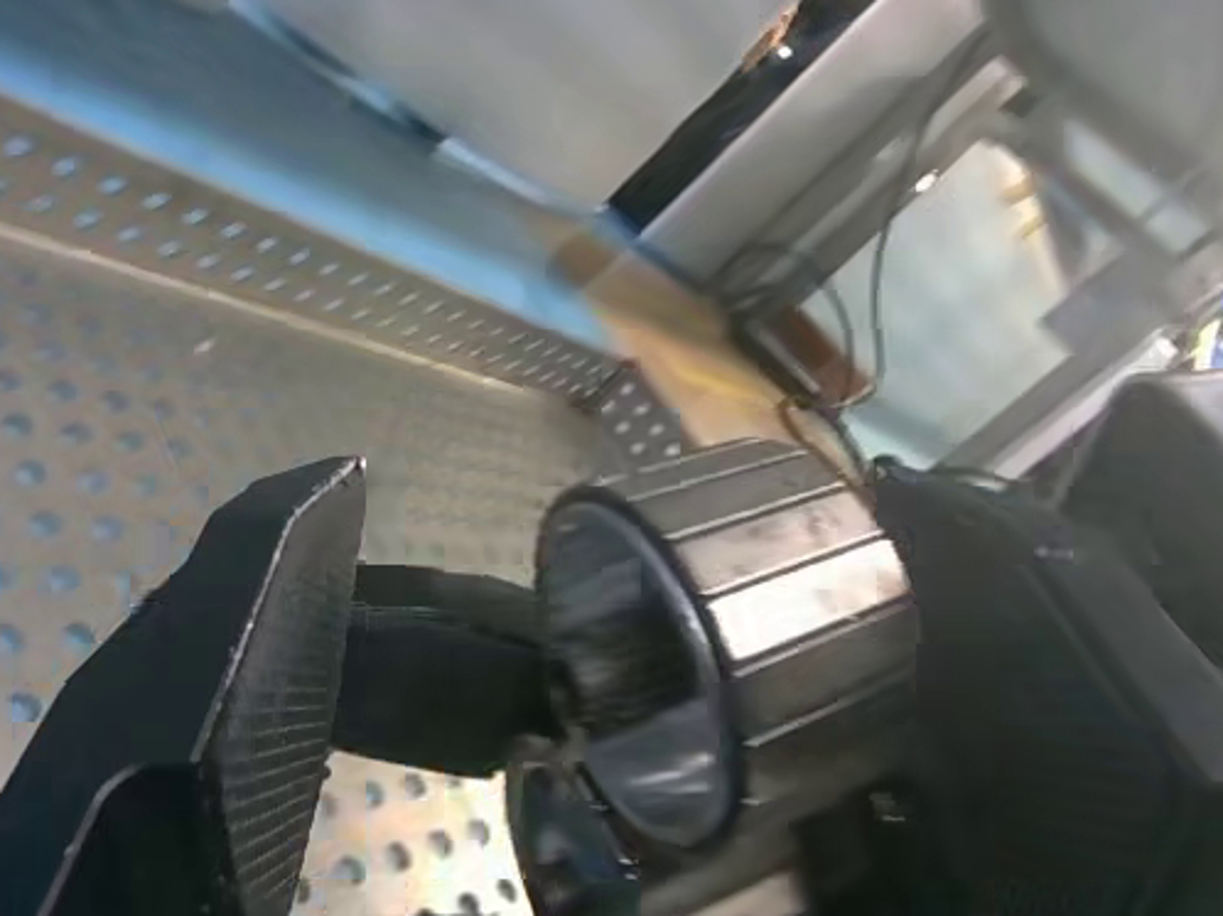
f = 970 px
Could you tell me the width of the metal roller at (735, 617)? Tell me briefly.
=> Best guess: 4 centimetres.
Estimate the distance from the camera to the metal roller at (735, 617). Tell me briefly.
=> Close to 9 centimetres.
